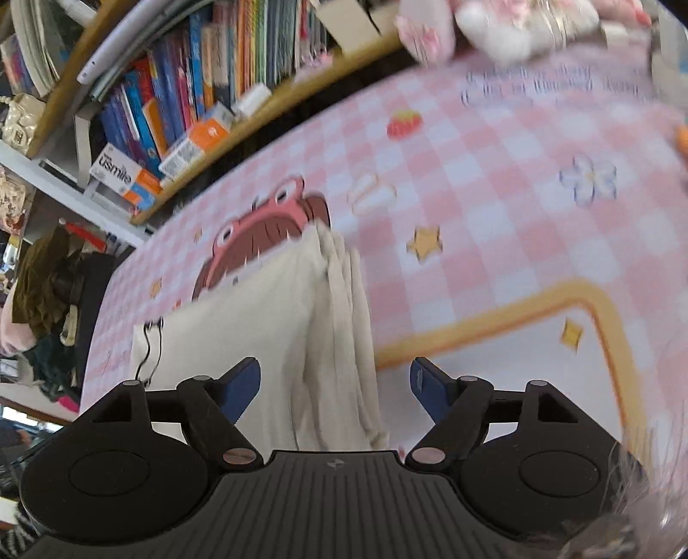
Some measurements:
The real-world distance between point column 498, row 282 and point column 522, row 178 is approximately seventy-nine millimetres.
The real-world distance between point column 84, row 335 and point column 156, row 406 is approximately seven hundred thirty-seven millimetres.
The real-world distance between point column 468, row 138 and point column 432, row 303 is approximately one hundred forty millimetres.
Of the two, point column 468, row 138 and point column 156, row 406, the one nearest the camera is point column 156, row 406.
In this image, the depth of point column 522, row 178 is roughly one hundred eighty millimetres.
